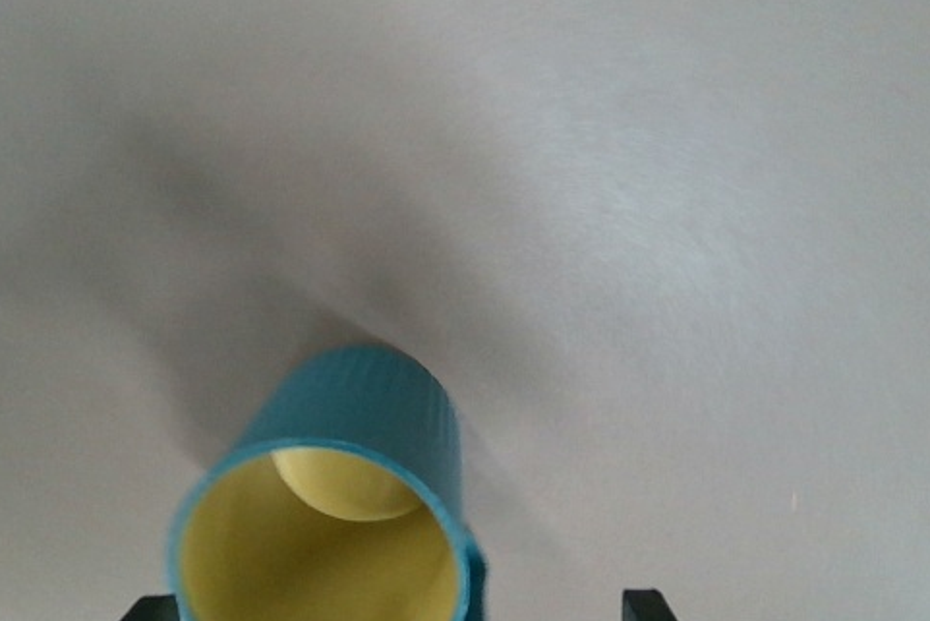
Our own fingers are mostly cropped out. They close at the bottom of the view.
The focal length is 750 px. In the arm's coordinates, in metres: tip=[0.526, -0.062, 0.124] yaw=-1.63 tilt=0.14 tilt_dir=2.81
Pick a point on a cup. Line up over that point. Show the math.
Cup: at (327, 565)
Spot straight below the gripper: (431, 411)
Offset right in the image ~ -0.034 m
Offset up in the image ~ -0.044 m
Image right, in the arm's axes = (cos(yaw), sin(yaw)) = (cos(-1.63), sin(-1.63)) = (-0.059, -0.998)
Image up, in the arm's axes = (-sin(yaw), cos(yaw)) = (0.998, -0.059)
Move = offset right * image right + offset up * image up = -0.034 * (-0.059, -0.998) + (-0.044) * (0.998, -0.059) = (-0.042, 0.037) m
Target = tip + move = (0.526, -0.062) + (-0.042, 0.037) = (0.484, -0.025) m
Distance to move = sqrt((-0.042)**2 + 0.037**2) = 0.056 m
Lined up already (within 0.02 m)? 0.056 >= 0.02, so no
